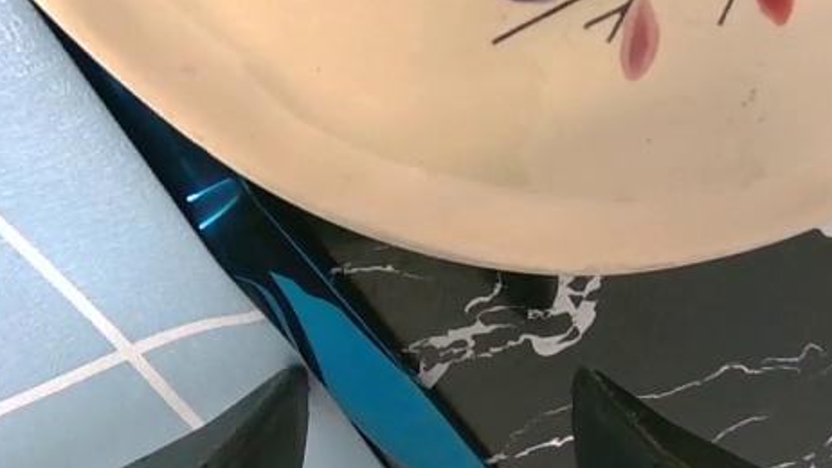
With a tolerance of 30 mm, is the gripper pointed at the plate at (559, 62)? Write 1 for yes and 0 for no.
0
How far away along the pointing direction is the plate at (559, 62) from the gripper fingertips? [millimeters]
approximately 17 mm
